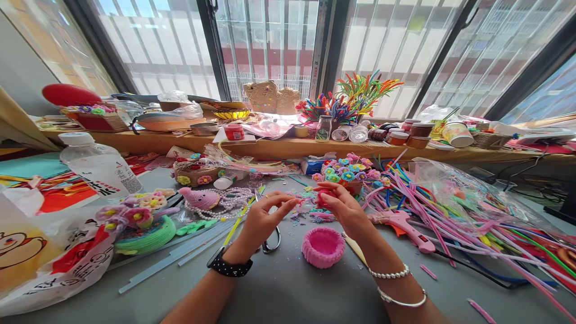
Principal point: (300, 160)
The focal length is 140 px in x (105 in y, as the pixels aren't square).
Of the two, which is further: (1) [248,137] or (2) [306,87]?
(2) [306,87]

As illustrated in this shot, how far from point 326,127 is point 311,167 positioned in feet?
0.738

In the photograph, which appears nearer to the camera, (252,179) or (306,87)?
(252,179)

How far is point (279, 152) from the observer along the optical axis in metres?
0.557

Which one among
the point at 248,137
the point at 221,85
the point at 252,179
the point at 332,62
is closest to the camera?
the point at 252,179

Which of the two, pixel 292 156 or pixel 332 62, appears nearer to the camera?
pixel 292 156

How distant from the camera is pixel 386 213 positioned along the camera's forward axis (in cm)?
34.2

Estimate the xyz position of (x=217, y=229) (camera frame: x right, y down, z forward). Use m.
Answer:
(-0.174, 0.194, 0.300)

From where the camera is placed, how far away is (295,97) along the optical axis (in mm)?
1010

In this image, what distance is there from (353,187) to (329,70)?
0.992 m

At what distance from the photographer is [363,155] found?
0.556 m

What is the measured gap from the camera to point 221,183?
396 mm

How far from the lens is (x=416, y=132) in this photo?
53.2cm

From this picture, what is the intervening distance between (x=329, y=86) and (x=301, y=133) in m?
0.648

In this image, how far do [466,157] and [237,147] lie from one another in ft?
2.886

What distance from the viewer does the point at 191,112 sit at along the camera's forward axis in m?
0.613

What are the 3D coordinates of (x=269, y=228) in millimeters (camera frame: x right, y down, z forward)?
(-43, 128, 198)

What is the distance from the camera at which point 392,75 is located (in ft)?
3.298

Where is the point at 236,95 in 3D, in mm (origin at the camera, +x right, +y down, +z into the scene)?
(-466, -623, 1035)

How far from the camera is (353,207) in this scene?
216 mm

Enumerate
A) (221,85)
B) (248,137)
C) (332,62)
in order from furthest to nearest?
(221,85)
(332,62)
(248,137)

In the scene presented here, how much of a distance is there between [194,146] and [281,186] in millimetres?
412

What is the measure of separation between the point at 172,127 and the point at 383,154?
0.819 metres
